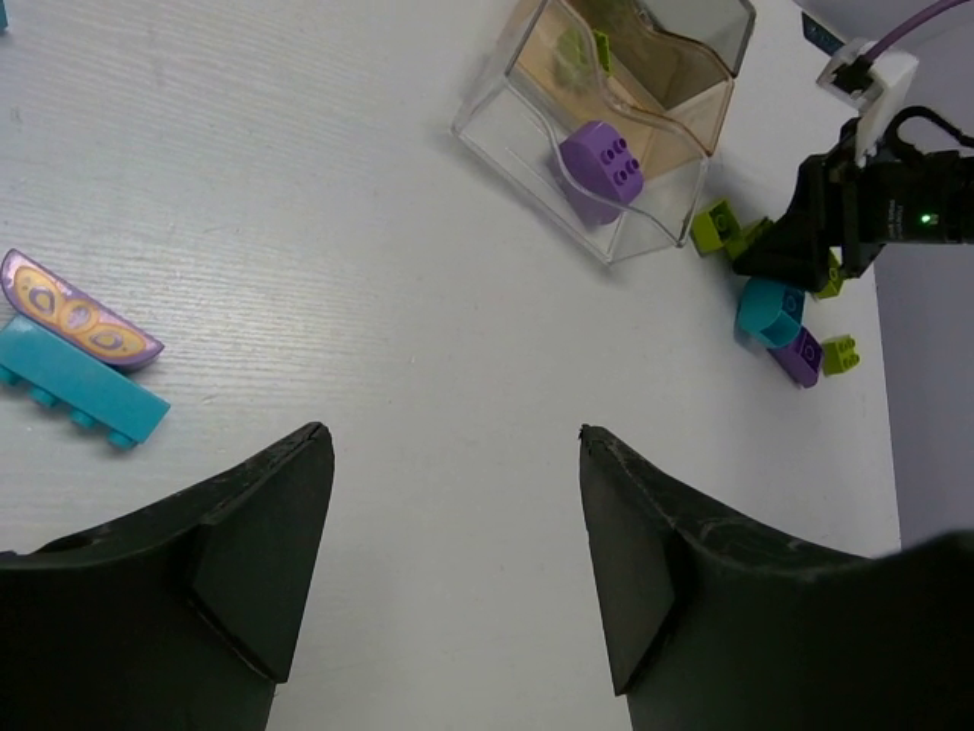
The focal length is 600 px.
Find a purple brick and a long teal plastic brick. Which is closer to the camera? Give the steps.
Purple brick: pixel (799, 358), depth ~ 52.7 cm
Long teal plastic brick: pixel (58, 372), depth ~ 22.7 cm
Comparison: 22.7 < 52.7
Closer: long teal plastic brick
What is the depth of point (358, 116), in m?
0.34
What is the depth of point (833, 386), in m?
0.59
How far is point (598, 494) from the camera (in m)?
0.12
